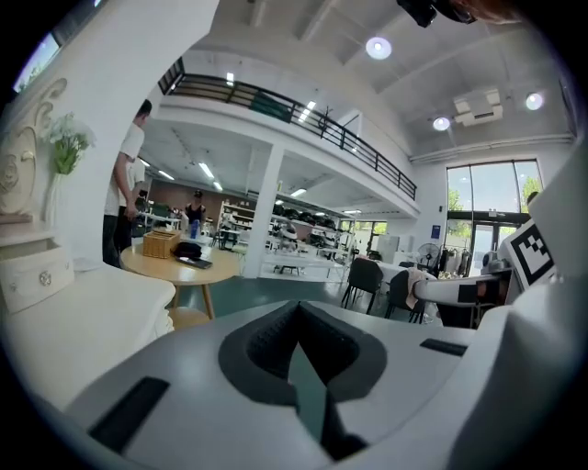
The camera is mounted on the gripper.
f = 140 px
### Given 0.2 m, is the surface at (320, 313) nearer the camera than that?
Yep.

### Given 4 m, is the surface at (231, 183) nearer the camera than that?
Nope.

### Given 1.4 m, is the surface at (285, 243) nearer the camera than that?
Nope.

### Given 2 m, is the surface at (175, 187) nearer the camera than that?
Nope.

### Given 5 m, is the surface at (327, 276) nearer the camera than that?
Yep.

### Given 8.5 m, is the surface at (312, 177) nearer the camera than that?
Yep.

